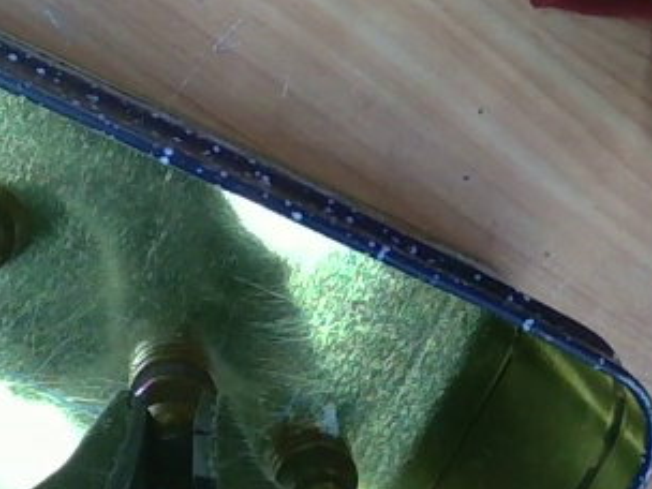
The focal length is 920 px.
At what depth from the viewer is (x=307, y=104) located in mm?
166

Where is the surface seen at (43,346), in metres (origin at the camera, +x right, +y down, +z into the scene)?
(-0.052, 0.019, 0.164)

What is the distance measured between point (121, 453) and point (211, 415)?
0.85 inches

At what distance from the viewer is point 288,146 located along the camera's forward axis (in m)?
0.168

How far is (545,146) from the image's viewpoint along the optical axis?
17.7 centimetres

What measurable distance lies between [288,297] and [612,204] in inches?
2.51

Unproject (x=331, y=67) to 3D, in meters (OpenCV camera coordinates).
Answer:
(0.000, -0.031, 0.166)

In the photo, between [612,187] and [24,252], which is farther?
[612,187]

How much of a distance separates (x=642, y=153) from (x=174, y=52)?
0.089 meters

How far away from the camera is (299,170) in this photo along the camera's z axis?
0.554 ft

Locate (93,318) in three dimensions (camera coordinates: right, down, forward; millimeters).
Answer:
(-43, 14, 165)

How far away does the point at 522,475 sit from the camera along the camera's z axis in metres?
0.168

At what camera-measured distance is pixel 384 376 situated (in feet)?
0.582

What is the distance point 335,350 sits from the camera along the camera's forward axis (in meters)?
0.175

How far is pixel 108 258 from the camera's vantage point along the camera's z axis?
16.2 cm

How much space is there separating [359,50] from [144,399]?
0.072 meters

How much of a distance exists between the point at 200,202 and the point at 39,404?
4.9 cm

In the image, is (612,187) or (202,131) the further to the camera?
(612,187)

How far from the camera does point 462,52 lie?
0.169 metres

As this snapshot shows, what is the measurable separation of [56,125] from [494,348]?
0.297 feet
